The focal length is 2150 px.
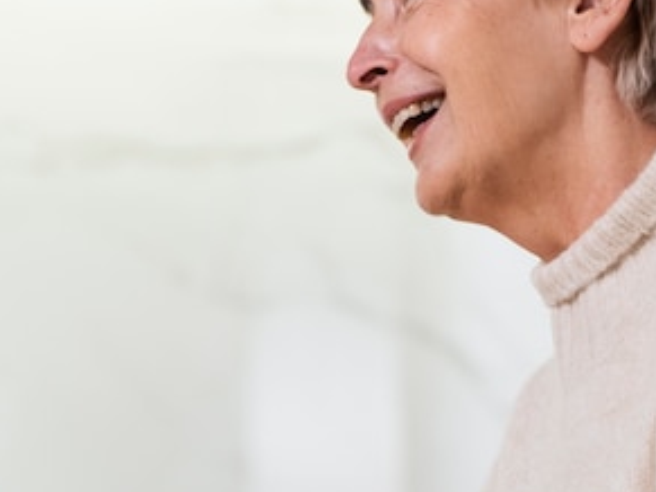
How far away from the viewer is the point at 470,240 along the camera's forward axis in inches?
138

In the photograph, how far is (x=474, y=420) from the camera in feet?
11.5

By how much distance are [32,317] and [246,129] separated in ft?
1.49

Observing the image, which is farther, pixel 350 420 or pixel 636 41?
pixel 350 420

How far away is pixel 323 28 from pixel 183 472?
75 cm

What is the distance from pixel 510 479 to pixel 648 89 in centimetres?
32

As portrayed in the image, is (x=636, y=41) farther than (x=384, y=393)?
No

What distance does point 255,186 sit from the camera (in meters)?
3.47

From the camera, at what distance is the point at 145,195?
346 cm

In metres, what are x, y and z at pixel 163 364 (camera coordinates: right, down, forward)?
(-0.26, 0.19, 3.45)

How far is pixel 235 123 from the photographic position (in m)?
3.48

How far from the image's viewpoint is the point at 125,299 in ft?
11.3

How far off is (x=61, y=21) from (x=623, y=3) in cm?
197

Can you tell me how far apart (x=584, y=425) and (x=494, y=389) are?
1.98m

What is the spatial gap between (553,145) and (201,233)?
186cm

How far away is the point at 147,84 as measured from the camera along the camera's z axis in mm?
3480

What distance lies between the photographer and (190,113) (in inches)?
137

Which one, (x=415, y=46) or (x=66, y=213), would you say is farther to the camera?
(x=66, y=213)

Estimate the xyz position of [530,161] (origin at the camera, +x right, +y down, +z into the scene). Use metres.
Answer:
(0.15, -0.06, 1.64)

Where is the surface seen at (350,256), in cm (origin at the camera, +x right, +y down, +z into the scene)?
(4, 2, 348)

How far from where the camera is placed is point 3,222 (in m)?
3.43
